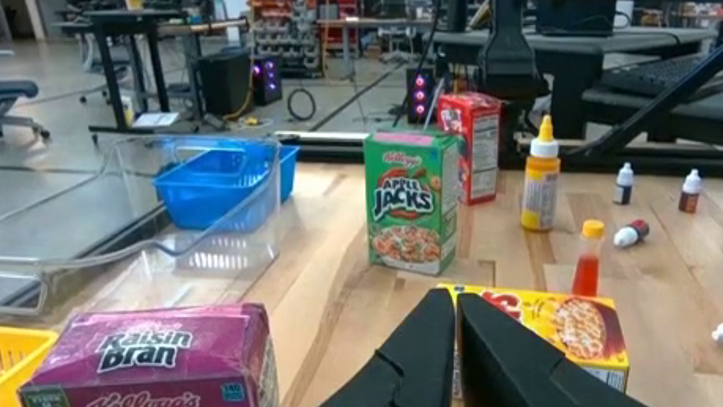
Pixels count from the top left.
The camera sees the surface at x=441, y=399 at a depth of 6.3 cm.
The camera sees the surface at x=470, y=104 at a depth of 60.0 cm.
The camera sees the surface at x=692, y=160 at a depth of 69.0 cm.
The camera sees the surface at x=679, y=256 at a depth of 48.6 cm.
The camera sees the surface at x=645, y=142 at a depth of 76.1 cm.
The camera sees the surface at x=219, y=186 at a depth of 57.4 cm.
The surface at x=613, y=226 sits 54.9 cm from the camera.
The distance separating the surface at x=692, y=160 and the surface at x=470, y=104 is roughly 36.0 cm.
